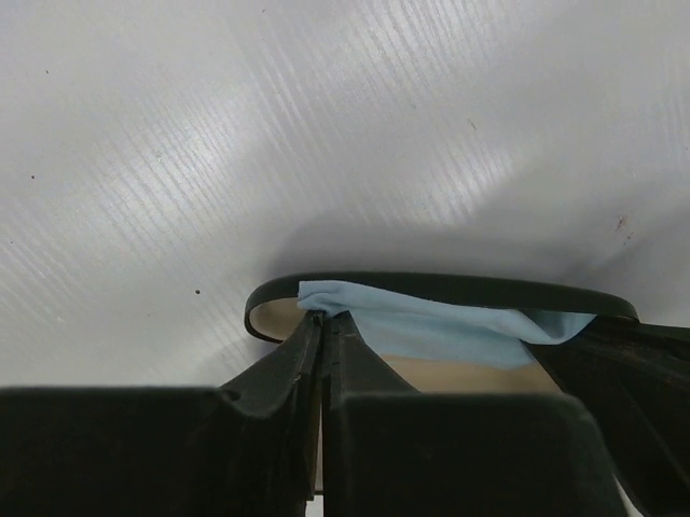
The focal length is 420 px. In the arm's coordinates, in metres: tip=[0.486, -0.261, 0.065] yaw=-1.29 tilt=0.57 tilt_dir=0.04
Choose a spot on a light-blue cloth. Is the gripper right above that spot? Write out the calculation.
Light-blue cloth: pixel (399, 323)
Going straight down, the gripper lands at: (319, 277)
Gap right in the picture ≈ 0.029 m
Gap up in the picture ≈ -0.011 m
Picture right, in the arm's axes = (cos(yaw), sin(yaw)) = (cos(-1.29), sin(-1.29)) = (0.277, -0.961)
Picture up, in the arm's axes = (-sin(yaw), cos(yaw)) = (0.961, 0.277)
Move = gap right × picture right + gap up × picture up = 0.029 × (0.277, -0.961) + (-0.011) × (0.961, 0.277) = (-0.003, -0.031) m
Goal = tip + move = (0.486, -0.261) + (-0.003, -0.031) = (0.483, -0.292) m
Length of the move = √((-0.003)² + (-0.031)²) = 0.031 m
Lined up (within 0.02 m)? 0.031 ≥ 0.02, so no
